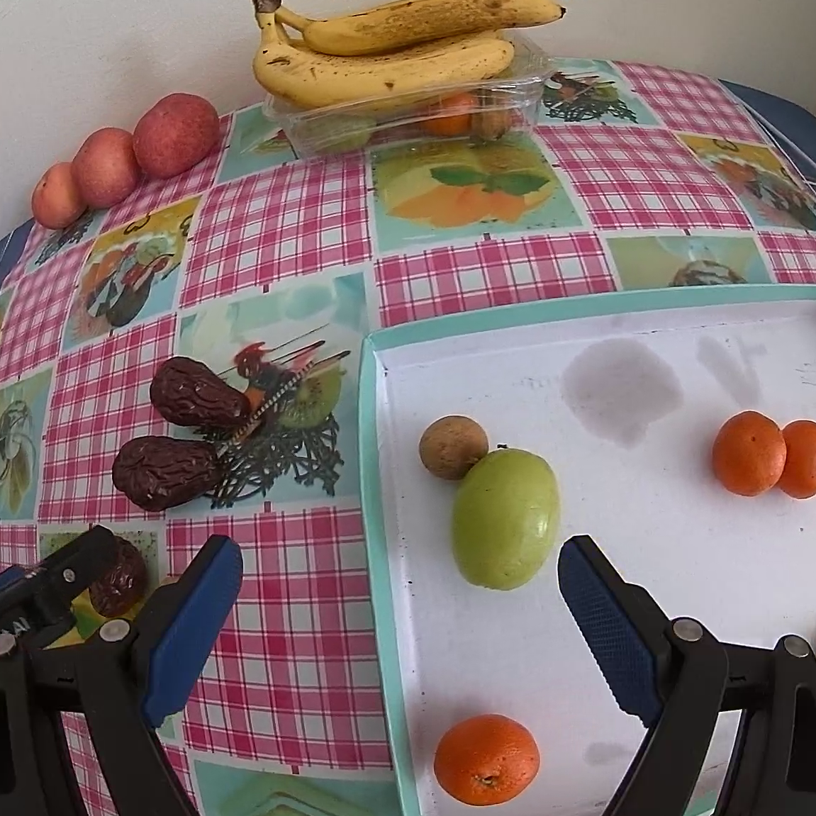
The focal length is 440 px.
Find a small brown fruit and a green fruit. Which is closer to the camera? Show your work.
Small brown fruit: pixel (456, 442), depth ≈ 16.0 cm
Green fruit: pixel (507, 502), depth ≈ 13.7 cm
Comparison: 13.7 < 16.0
Closer to the camera: green fruit
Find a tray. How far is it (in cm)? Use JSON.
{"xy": [755, 544], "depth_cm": 14.2}
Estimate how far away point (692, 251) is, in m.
0.188
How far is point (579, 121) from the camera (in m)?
0.245
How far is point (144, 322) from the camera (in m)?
0.237
